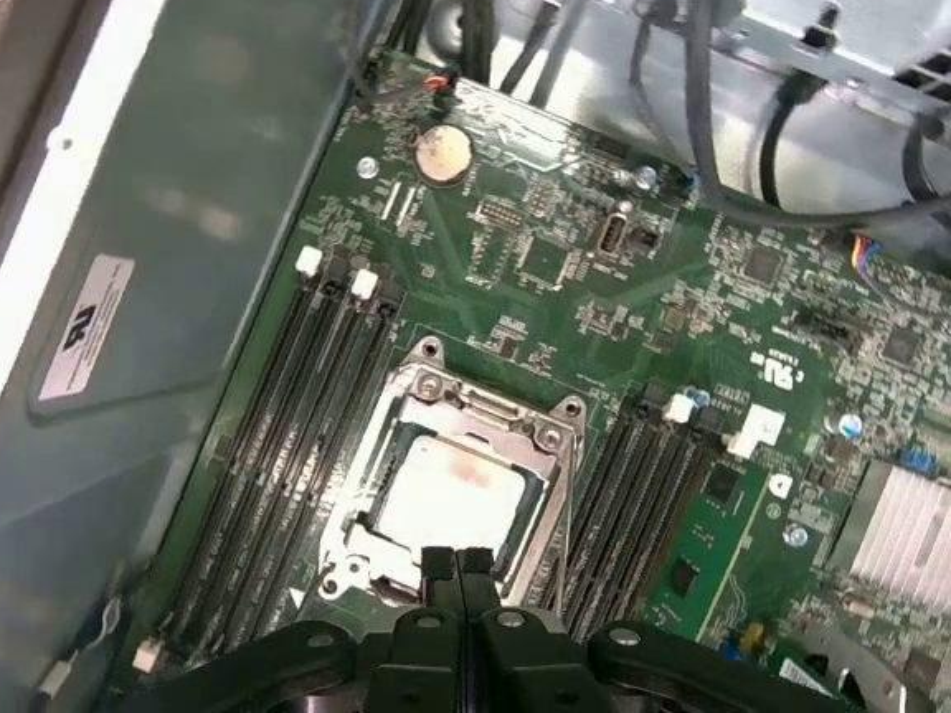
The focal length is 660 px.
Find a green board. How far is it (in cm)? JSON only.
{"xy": [707, 301], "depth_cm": 23.6}
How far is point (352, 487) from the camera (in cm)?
23.6
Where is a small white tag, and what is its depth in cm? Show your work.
Position in the image: (89, 317)
Opposite edges: (59, 396), (114, 258)
Apparent size = √((114 - 59)² + (396 - 258)²) = 149 px
Physical size ≈ 3.0 cm
Distance from the camera = focal length · physical size / apparent size = 660 · 3.0 / 149 = 13.3 cm
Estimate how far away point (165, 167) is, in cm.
12.5
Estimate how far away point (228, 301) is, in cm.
20.8
